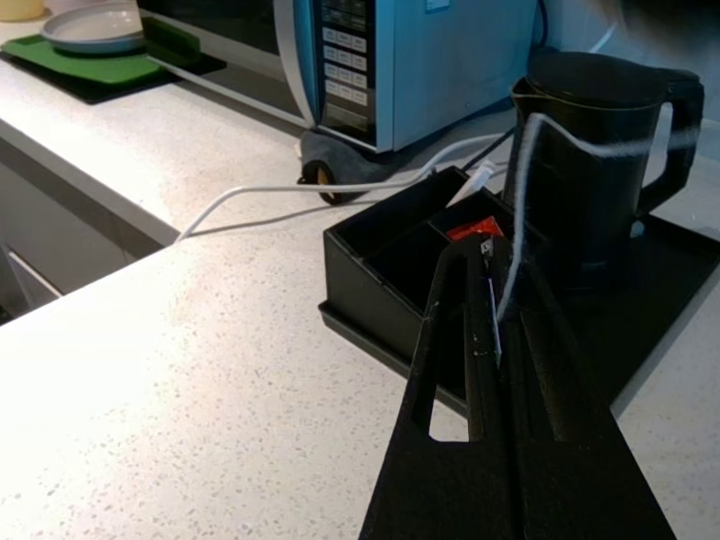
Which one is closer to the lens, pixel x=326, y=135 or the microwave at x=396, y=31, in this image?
The microwave at x=396, y=31
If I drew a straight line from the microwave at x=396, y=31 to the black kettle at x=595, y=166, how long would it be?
280mm
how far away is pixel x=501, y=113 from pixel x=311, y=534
666mm
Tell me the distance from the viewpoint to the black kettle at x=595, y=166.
473mm
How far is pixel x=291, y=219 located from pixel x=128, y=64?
497mm
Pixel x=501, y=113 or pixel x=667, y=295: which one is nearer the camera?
Pixel x=667, y=295
